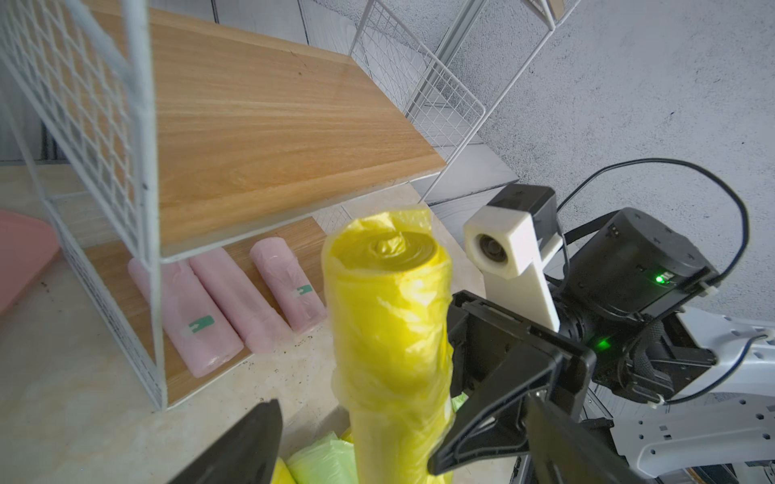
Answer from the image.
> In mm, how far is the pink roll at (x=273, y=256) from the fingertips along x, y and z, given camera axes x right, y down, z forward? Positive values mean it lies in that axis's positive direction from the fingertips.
[-166, -51, 268]
